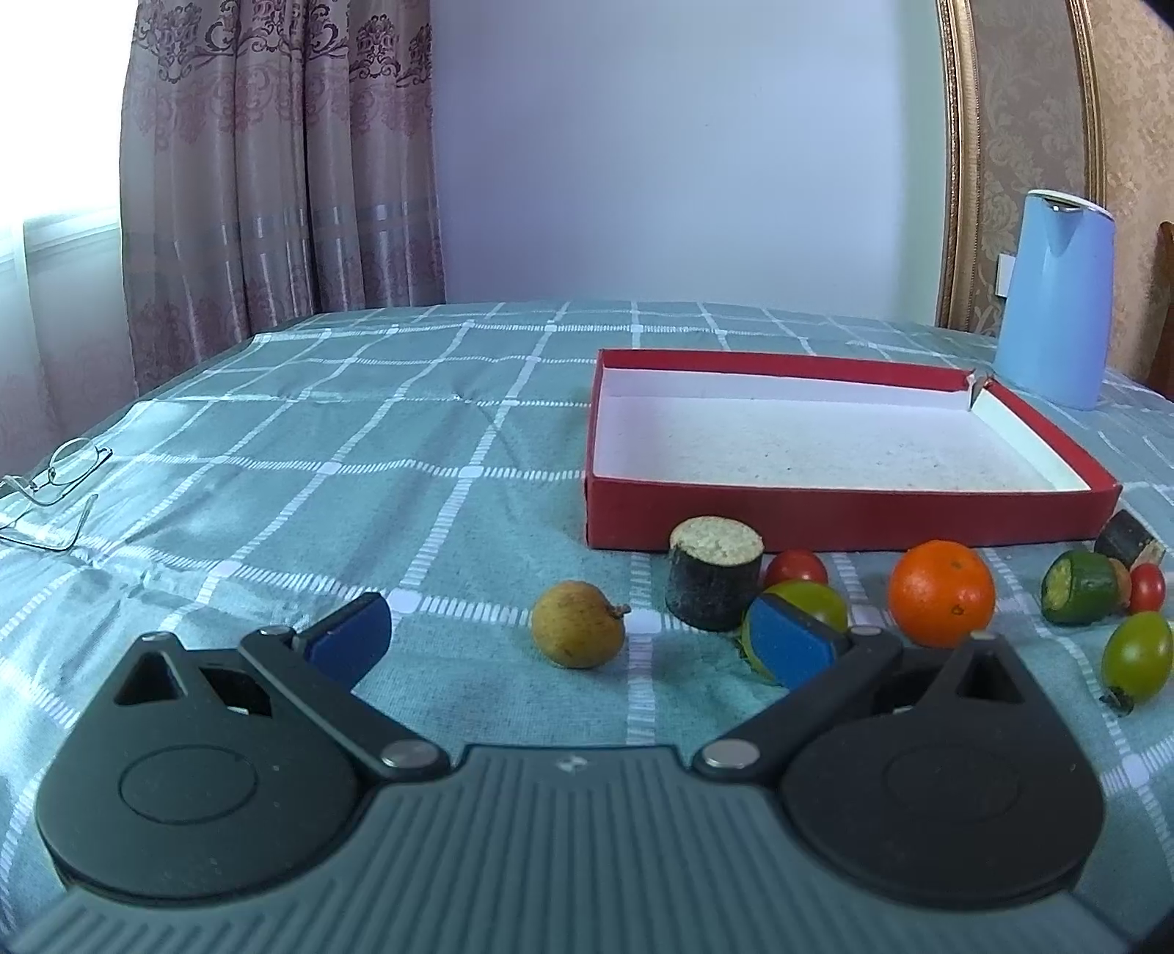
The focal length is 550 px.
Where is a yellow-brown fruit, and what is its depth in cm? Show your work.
Position in the image: (577, 627)
Endpoints: (536, 601), (618, 651)
Apparent size = √((618 - 536)² + (651 - 601)²) = 96 px
Real size ≈ 3.0 cm
Distance = focal length · real size / apparent size = 550 · 3.0 / 96 = 17.2 cm
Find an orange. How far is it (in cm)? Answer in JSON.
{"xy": [939, 588], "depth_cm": 15.8}
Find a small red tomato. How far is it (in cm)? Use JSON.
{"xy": [792, 564], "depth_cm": 18.3}
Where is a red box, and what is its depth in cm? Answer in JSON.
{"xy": [817, 452], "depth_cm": 30.3}
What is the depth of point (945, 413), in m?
0.357
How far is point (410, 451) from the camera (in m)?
0.315
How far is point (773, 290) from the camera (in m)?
1.111
